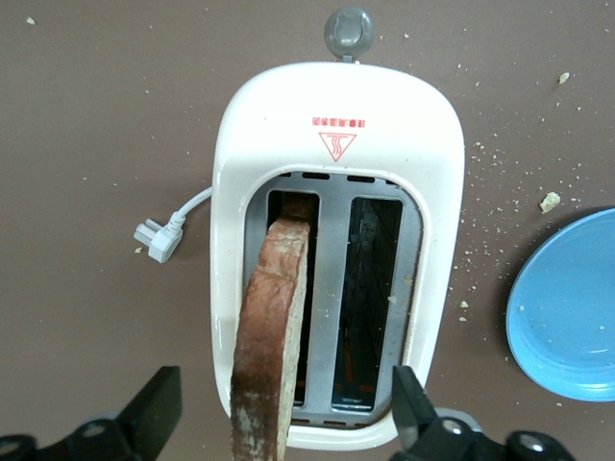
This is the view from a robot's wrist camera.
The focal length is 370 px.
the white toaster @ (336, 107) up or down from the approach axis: up
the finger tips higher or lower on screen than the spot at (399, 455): higher
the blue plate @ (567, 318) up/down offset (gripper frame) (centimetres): down 4
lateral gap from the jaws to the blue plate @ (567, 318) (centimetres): right 26
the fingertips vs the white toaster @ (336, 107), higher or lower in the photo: lower
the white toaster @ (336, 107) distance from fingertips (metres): 0.12
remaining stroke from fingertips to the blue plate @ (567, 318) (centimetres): 20
